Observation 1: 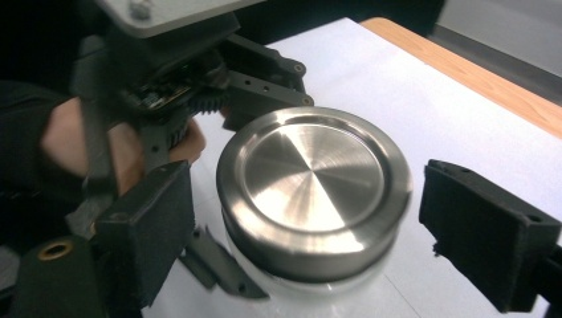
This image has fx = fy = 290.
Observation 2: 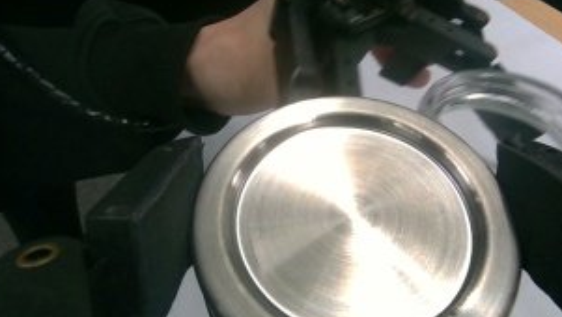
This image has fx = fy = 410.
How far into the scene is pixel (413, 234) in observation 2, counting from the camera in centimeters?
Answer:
About 7.9 centimetres
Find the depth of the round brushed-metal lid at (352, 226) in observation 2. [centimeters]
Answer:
About 8.0 centimetres
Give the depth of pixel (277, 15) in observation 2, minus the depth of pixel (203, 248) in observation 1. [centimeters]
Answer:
5.4 centimetres
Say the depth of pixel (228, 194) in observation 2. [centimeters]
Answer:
About 8.3 centimetres
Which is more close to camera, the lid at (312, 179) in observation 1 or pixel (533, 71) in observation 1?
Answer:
The lid at (312, 179) in observation 1
